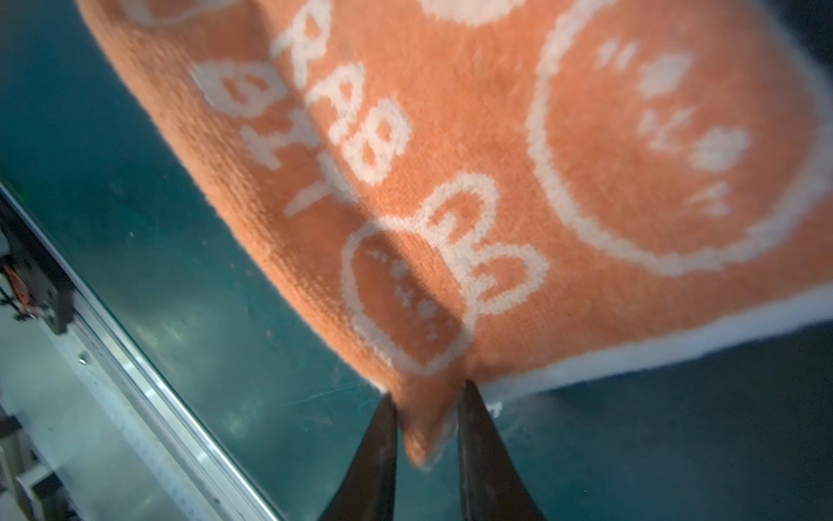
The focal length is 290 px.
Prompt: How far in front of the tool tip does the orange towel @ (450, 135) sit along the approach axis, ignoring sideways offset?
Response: 2.0 cm.

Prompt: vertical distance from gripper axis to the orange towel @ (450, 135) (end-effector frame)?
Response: 7.7 cm up.

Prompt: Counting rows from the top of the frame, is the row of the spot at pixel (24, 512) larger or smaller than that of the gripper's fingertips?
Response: Larger.

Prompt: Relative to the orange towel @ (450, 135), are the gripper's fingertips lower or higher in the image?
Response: Lower.

